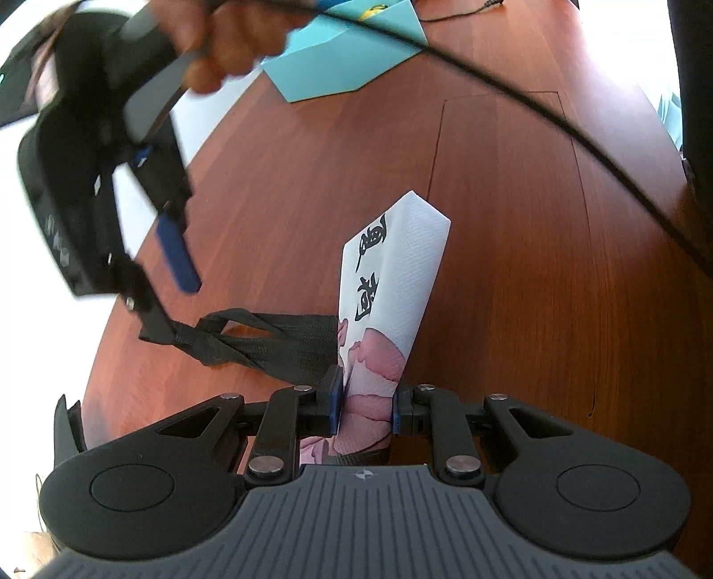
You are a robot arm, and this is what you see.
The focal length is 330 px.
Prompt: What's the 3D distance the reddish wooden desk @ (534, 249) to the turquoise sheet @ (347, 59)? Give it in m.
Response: 0.318 m

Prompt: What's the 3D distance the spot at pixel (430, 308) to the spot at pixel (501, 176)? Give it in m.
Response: 0.115 m

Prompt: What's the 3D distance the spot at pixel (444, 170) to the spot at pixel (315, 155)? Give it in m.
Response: 0.155 m

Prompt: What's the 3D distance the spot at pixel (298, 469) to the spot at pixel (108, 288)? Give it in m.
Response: 0.125 m

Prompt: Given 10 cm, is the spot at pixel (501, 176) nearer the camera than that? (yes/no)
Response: no

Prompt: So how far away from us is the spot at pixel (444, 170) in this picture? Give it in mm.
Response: 245 mm

